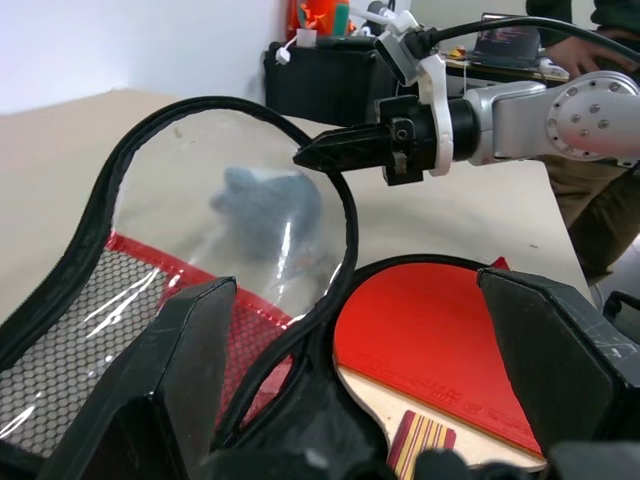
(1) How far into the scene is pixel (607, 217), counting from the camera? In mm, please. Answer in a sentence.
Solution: Pixel (607, 217) sits 940 millimeters from the camera.
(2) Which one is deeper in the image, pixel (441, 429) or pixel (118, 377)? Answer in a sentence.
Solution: Of pixel (118, 377) and pixel (441, 429), the more distant from the viewpoint is pixel (441, 429).
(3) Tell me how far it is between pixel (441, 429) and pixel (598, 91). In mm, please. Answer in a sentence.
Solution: Pixel (441, 429) and pixel (598, 91) are 234 millimeters apart.
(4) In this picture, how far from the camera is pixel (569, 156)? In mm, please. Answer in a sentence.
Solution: Pixel (569, 156) appears at a camera distance of 279 millimeters.
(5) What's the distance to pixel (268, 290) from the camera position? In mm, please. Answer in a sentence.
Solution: Along the camera's viewing axis, pixel (268, 290) is 265 millimeters out.
